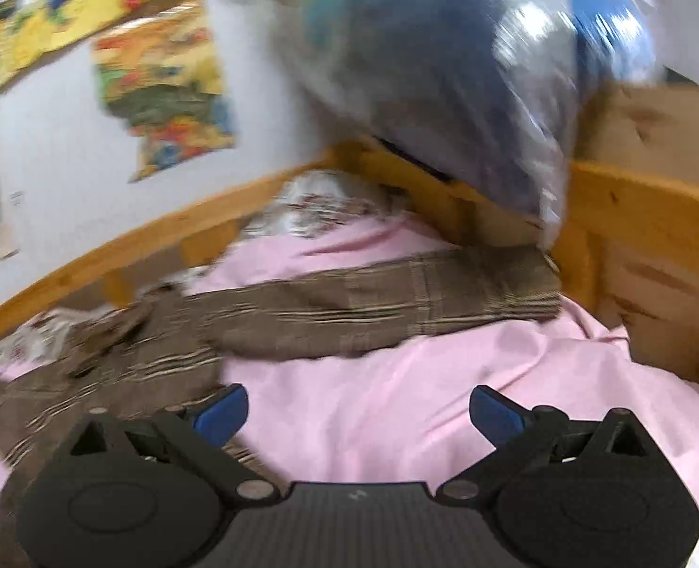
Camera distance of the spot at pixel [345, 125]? 72 centimeters
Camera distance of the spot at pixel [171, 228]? 62 centimeters
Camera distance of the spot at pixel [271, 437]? 31 centimeters
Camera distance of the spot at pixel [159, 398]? 38 centimeters
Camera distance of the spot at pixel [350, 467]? 27 centimeters
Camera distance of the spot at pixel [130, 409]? 37 centimeters
